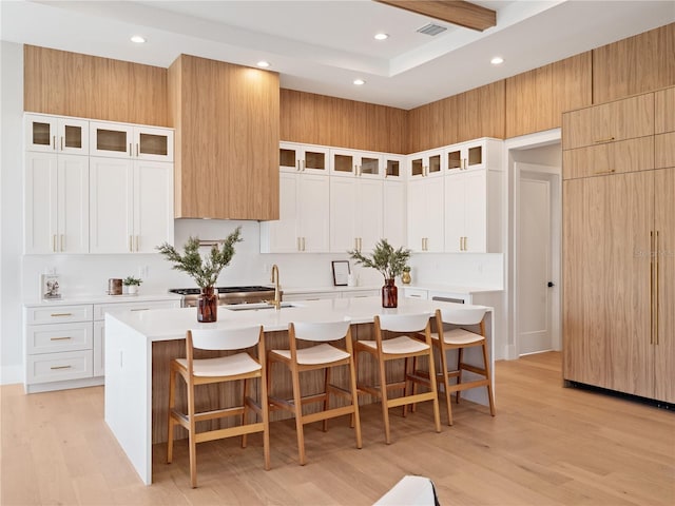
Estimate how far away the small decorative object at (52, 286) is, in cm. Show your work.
Edges: (51, 273), (51, 299)
True size ≈ 25.4 cm
Size in pixels = 299 - 273 = 26 px
Focal length ≈ 530 px
Distance = focal length × true size / size in pixels = 530 × 25.4 / 26 = 517.8 cm
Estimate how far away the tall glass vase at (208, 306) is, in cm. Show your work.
Edges: (207, 286), (207, 322)
True size ≈ 23.8 cm
Size in pixels = 322 - 286 = 36 px
Distance = focal length × true size / size in pixels = 530 × 23.8 / 36 = 350.4 cm
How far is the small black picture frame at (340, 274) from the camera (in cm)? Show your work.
Edges: (340, 260), (340, 286)
True size ≈ 34.6 cm
Size in pixels = 286 - 260 = 26 px
Distance = focal length × true size / size in pixels = 530 × 34.6 / 26 = 705.3 cm
